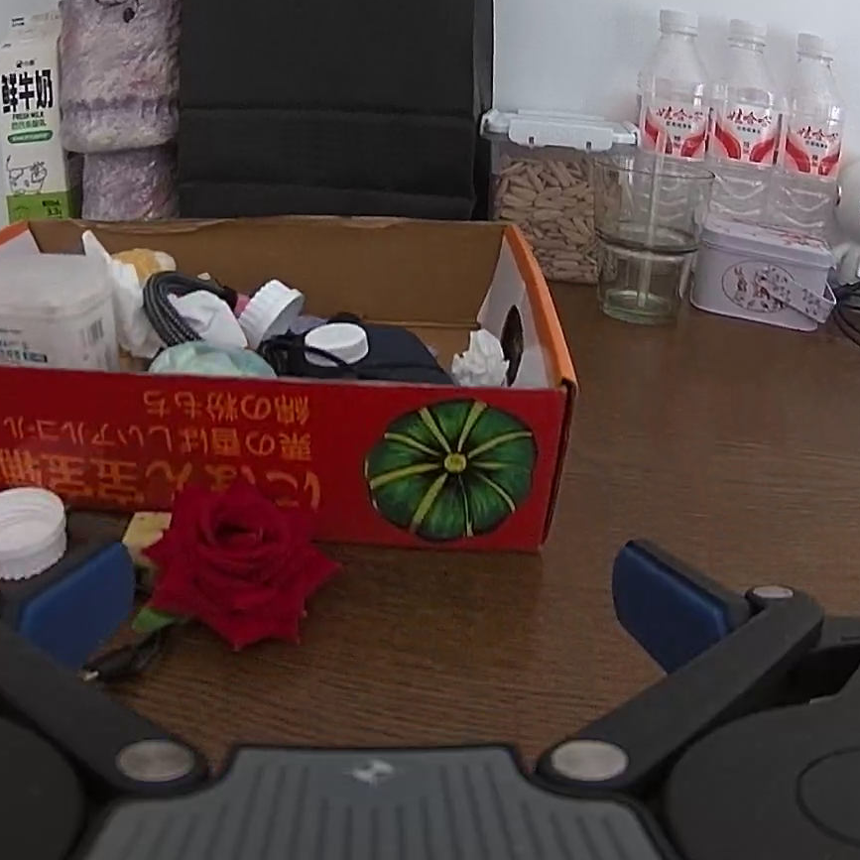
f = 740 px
[request] Determine the distance from the red cardboard box seen at (x=196, y=447) to the jar seen at (x=548, y=194). I need it in cm. Tell me briefly.
[reply] ~38.1 cm
[request] How wide must the gripper open to fit around the red rose, in cm? Tell me briefly.
[reply] Around 5.2 cm, I'd say.
[request] Distance between the red rose seen at (x=234, y=570) and the tin seen at (x=760, y=270) please
I need it in cm. Tell me briefly.
[reply] Just about 44.7 cm.
[request] Distance of the tin from the lens, in cm? Tell me briefly.
[reply] The tin sits about 49.2 cm away.
